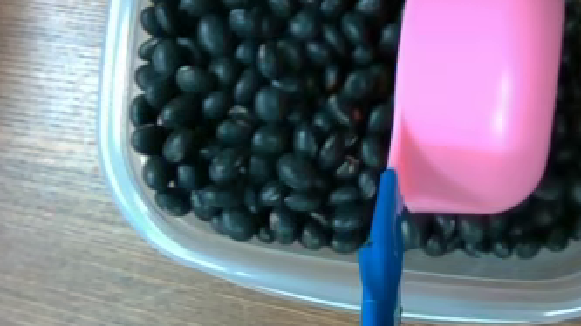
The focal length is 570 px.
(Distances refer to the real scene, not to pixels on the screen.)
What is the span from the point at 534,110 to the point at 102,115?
4.52 inches

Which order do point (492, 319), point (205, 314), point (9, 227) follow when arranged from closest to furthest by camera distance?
1. point (492, 319)
2. point (205, 314)
3. point (9, 227)

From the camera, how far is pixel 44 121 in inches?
10.24

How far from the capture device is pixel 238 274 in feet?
0.522

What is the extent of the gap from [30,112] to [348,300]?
0.176m

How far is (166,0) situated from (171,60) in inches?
0.65

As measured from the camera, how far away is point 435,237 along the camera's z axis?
0.554ft

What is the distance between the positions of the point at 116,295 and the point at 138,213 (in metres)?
0.098

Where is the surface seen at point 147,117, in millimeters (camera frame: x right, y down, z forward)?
(-38, -12, 166)

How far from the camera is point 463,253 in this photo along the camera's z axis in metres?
0.170

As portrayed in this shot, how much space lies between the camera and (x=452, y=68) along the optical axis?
13.0 cm

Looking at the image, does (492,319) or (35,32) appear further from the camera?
(35,32)

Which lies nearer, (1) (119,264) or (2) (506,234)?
(2) (506,234)

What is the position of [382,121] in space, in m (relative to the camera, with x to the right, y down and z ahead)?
(0.026, -0.012, 0.157)

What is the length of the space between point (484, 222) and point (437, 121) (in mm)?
53

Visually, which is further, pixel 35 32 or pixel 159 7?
pixel 35 32

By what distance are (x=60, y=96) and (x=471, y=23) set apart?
18.8 cm

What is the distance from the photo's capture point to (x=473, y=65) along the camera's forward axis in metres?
0.129

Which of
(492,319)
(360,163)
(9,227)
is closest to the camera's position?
(492,319)

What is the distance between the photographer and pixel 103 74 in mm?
167

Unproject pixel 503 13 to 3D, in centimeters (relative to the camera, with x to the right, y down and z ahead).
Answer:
(5.0, -3.5, 12.8)

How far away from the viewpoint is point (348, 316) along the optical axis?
0.218m

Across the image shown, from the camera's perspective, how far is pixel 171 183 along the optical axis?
16.7cm
